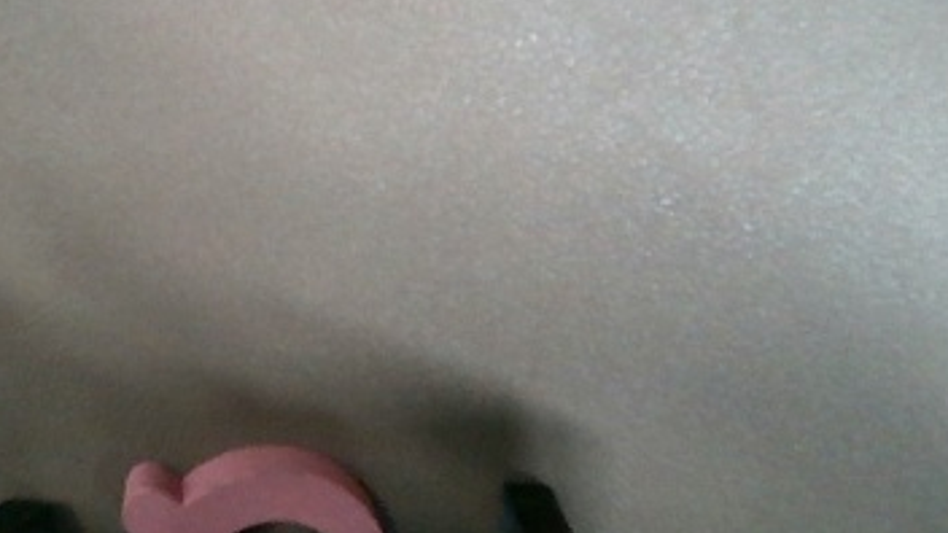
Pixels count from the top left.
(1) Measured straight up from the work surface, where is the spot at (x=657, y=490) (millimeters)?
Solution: about 0 mm
